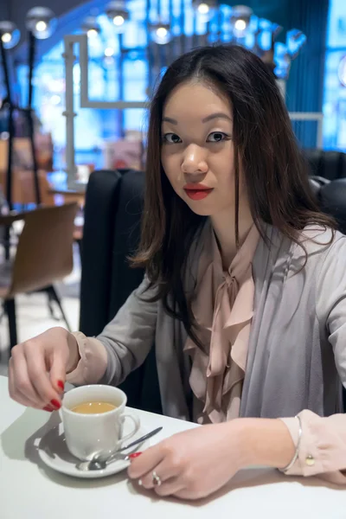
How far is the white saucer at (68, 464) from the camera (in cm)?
71.5
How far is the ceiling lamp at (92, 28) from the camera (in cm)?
400.0
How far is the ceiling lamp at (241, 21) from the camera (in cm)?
424.2
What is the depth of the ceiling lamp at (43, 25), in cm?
353.1
